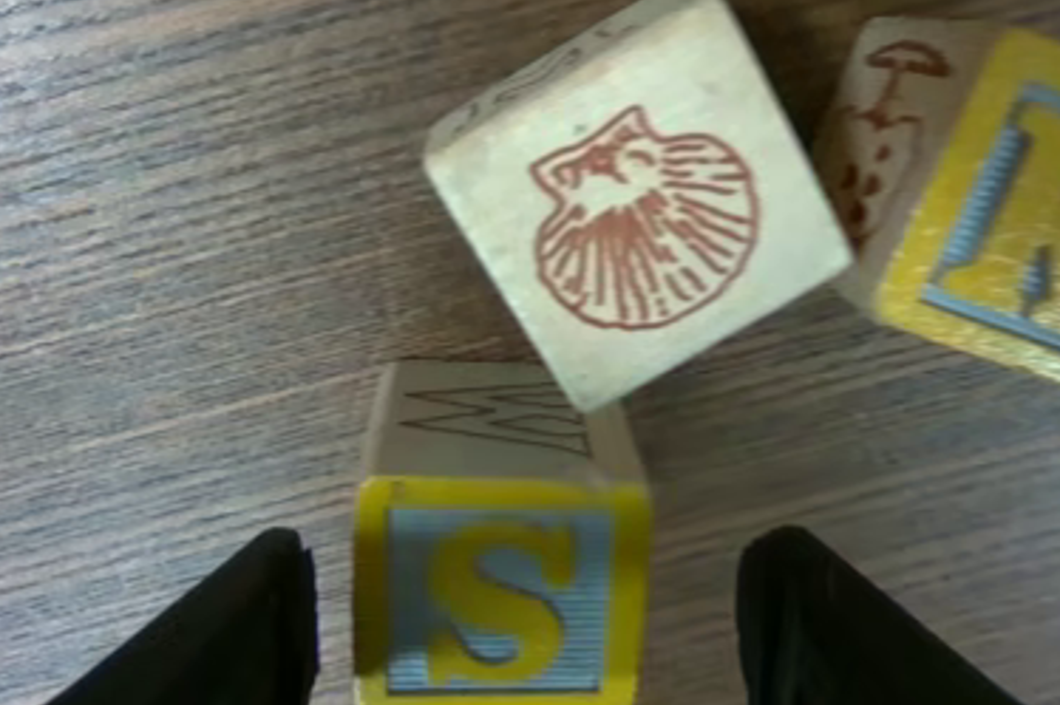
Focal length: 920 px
Please give distance of the yellow letter block at <1035, 179> from the shell drawing at <644, 239>. [cm] Answer: 3.7cm
From where this photo was taken, how far away is the yellow letter block at <1035, 179>? [cm] Answer: 8.5cm
how wide would u say the shell drawing at <644, 239> is
[cm] Answer: 2.1cm
Estimate the camera's range to the shell drawing at <644, 239>. [cm] Answer: 8.4cm
